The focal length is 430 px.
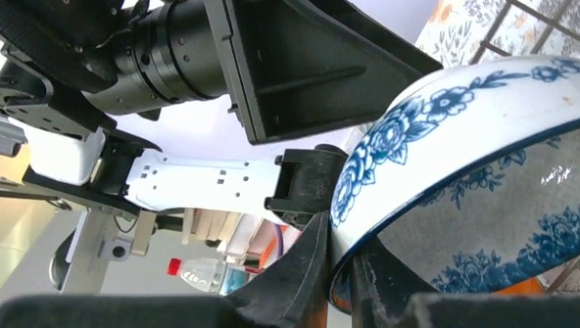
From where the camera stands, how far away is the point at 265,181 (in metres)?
0.44

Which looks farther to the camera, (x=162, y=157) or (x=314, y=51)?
(x=162, y=157)

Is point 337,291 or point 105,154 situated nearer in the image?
point 337,291

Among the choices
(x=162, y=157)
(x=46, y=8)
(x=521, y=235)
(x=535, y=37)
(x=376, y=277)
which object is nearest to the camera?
(x=376, y=277)

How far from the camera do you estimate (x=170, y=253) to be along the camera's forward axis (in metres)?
0.94

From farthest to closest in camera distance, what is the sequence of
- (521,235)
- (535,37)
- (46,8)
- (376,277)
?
(535,37), (46,8), (521,235), (376,277)

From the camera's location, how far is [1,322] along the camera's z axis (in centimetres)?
3.5

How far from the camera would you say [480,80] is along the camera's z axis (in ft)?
0.34

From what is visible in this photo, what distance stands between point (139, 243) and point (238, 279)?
0.24 meters

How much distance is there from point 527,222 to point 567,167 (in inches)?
1.08

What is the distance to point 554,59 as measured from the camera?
0.348 feet

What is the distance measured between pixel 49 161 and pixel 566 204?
46.1 centimetres

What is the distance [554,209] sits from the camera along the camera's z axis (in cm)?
15.8

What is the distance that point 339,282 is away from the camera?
0.396 feet

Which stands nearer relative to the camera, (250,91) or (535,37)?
(250,91)

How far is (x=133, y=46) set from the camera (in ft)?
0.79

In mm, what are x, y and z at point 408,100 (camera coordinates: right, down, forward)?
(34, -19, 120)

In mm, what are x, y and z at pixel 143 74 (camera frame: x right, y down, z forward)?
(-80, -50, 247)

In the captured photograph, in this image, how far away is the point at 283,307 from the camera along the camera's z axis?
70mm

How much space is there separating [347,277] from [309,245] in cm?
2.0

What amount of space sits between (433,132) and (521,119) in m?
0.02

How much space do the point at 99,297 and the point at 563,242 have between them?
17.4cm

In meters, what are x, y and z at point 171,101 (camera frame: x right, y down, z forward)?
(-0.069, -0.037, 0.264)
